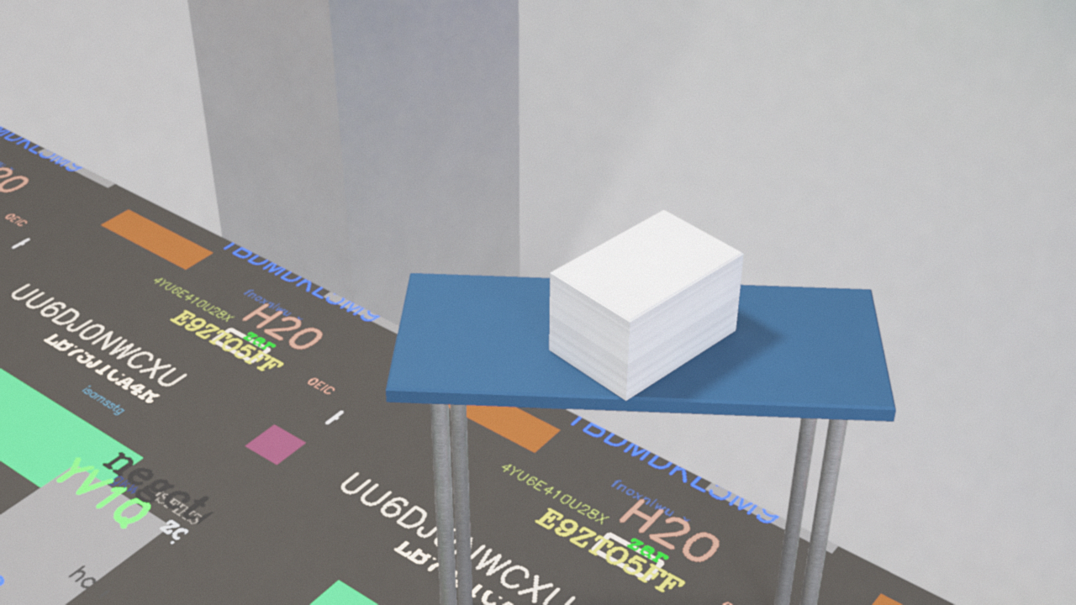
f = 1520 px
What's the camera's distance to the block @ (644,302)?

58.8 cm

Compare the depth of pixel (864,71) and pixel (477,491); which is closer to the camera?

Pixel (477,491)

Along the viewing direction, how far away is pixel (446,165)?

172.9 cm

